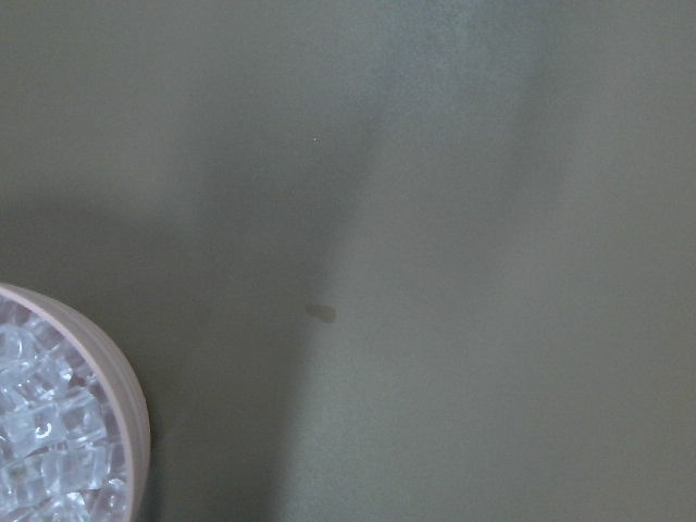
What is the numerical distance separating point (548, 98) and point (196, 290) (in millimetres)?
272

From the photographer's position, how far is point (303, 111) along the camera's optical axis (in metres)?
0.34

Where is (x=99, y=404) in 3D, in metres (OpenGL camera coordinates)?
(-0.144, -0.084, -0.290)

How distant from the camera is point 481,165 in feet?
1.12

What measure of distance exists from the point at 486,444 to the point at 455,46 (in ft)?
0.89

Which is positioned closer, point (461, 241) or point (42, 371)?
point (42, 371)

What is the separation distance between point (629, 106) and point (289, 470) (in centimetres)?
33.9

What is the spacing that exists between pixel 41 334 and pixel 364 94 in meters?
0.25

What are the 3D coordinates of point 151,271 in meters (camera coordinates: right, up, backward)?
(-0.135, -0.008, -0.344)

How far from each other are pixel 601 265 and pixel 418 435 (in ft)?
0.56

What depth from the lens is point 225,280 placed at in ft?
1.13

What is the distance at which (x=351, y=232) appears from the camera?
1.123 feet

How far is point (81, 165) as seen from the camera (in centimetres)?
34.2

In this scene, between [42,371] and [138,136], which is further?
[138,136]

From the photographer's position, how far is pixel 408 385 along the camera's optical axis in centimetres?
34.5

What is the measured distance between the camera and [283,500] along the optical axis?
0.35 m

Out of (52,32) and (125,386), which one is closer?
(125,386)

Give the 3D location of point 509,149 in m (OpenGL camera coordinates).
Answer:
(0.108, 0.074, -0.340)

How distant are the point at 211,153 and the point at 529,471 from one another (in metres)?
0.31

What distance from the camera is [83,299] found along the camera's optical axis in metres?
0.34

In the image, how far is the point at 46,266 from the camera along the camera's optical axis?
34.4 centimetres
